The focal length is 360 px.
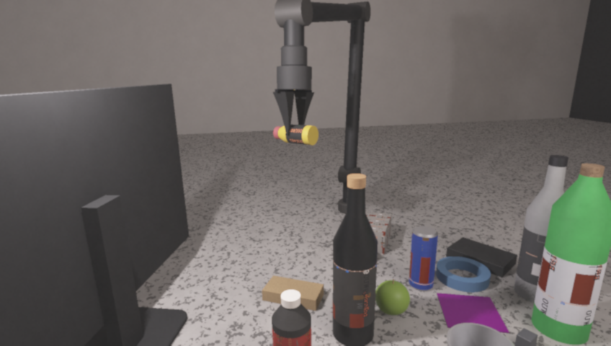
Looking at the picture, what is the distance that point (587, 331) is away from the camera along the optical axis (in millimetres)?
616

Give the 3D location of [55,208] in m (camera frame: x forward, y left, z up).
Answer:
(0.475, 0.334, -0.048)

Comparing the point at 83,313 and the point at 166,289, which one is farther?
the point at 166,289

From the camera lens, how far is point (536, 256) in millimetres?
712

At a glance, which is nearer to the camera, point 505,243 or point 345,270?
point 345,270

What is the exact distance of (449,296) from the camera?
0.754 m

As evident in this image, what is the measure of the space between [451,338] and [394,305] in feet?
0.533

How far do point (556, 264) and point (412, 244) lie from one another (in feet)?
0.838

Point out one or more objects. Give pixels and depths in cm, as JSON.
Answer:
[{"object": "bottle", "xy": [354, 270], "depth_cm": 58.2}, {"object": "box", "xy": [305, 289], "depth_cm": 74.8}]

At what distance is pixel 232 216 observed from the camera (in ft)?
3.948

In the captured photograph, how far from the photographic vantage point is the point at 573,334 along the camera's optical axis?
615 millimetres

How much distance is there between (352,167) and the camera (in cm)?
117.8

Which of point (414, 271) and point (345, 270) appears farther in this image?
point (414, 271)

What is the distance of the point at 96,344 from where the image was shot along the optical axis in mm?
627

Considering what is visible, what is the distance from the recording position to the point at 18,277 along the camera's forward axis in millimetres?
423

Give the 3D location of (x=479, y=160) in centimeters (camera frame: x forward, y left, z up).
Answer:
(189.2, -92.5, 6.7)

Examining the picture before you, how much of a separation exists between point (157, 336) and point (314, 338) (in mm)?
283

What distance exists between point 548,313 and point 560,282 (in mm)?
67
